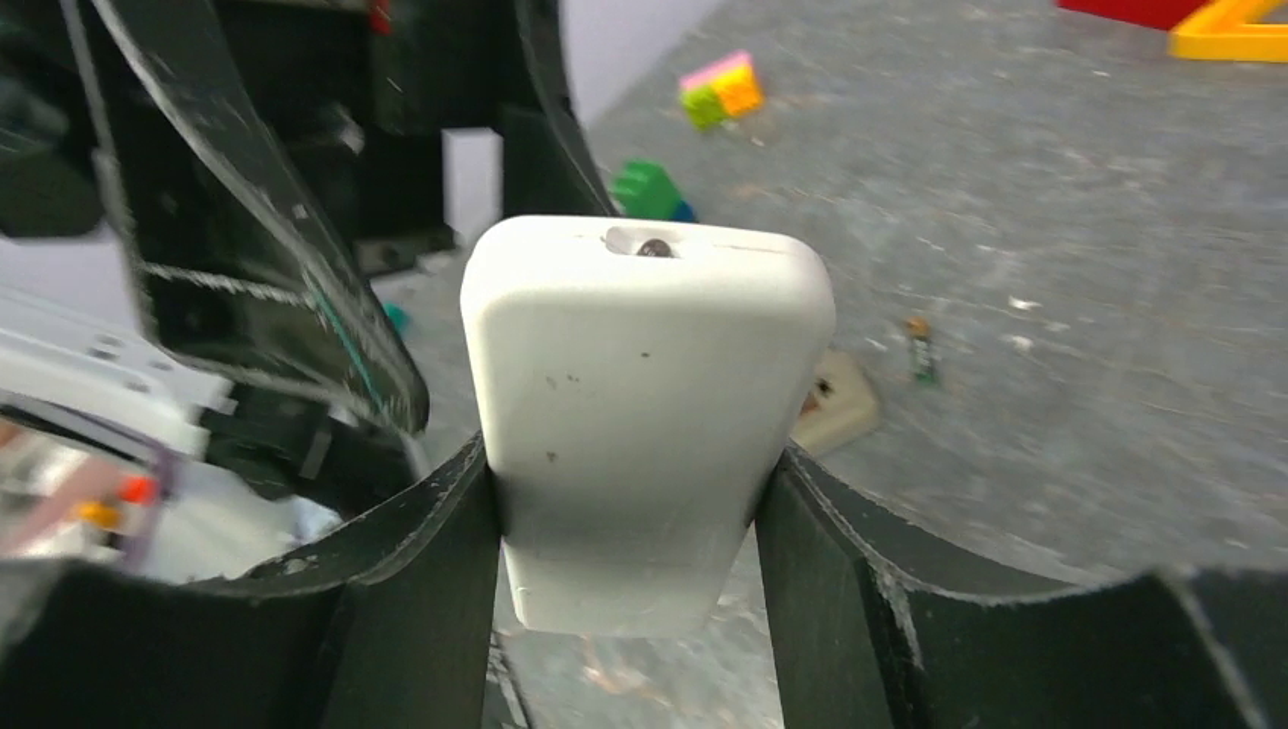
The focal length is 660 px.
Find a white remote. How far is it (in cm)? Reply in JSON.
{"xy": [650, 325], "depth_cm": 9.0}
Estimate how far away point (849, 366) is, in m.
0.360
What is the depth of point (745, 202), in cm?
50.8
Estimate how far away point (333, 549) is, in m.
0.082
